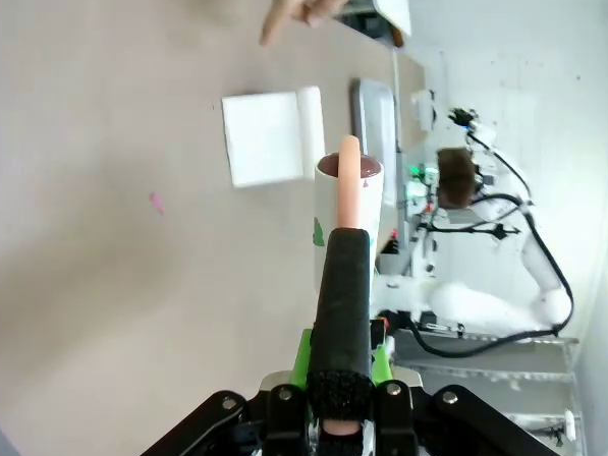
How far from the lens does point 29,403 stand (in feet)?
0.651

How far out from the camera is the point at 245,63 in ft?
1.395

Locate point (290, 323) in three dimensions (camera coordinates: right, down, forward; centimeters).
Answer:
(-2.1, 15.0, 57.1)

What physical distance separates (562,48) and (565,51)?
0.043m

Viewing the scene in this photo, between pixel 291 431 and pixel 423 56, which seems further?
pixel 423 56

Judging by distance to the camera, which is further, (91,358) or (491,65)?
(491,65)

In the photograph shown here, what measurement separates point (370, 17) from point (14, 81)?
12.364ft

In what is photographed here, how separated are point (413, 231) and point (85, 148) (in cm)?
243.9

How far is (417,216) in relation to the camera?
2509 mm

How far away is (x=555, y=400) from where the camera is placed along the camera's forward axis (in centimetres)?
288.8

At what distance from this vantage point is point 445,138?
3.466m

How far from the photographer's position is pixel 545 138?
3092 mm

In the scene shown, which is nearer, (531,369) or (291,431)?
(291,431)

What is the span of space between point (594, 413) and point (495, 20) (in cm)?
404.6

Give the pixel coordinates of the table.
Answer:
[88, 132]

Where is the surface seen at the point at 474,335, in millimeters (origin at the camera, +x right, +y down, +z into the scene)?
(2071, 1313, 4056)

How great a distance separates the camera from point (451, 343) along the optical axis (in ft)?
13.392

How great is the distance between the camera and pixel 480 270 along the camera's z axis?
3692 millimetres
